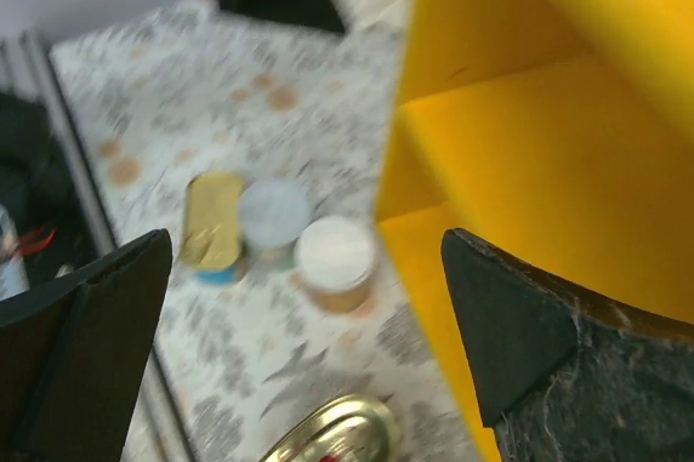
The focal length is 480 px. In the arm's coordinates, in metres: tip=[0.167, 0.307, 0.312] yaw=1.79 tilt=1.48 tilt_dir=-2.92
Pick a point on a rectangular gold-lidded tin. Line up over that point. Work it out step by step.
Rectangular gold-lidded tin: at (210, 252)
Where the gripper would land: (323, 407)
Gap right in the picture ~ -0.098 m
Gap up in the picture ~ 0.119 m
Picture right, in the arm's axes = (cos(yaw), sin(yaw)) = (cos(1.79), sin(1.79)) = (-0.217, 0.976)
Picture up, in the arm's axes = (-sin(yaw), cos(yaw)) = (-0.976, -0.217)
Move = gap right * picture right + gap up * picture up = -0.098 * (-0.217, 0.976) + 0.119 * (-0.976, -0.217) = (-0.095, -0.121) m
Goal = tip + move = (0.167, 0.307) + (-0.095, -0.121) = (0.072, 0.186) m
Distance to move = sqrt((-0.095)**2 + (-0.121)**2) = 0.154 m
Lined up before the move (within 0.02 m)? 0.154 >= 0.02, so no
